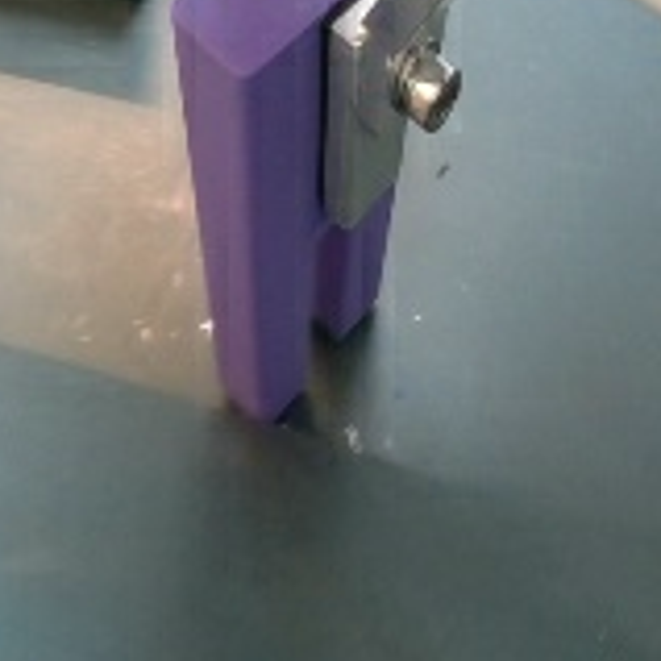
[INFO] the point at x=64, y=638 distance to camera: 4 in.
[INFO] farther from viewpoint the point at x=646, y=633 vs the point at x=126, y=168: The point at x=126, y=168.
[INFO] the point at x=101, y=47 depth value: 10 in.
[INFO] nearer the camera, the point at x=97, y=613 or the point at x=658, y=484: The point at x=97, y=613.
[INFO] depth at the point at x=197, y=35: 5 in.
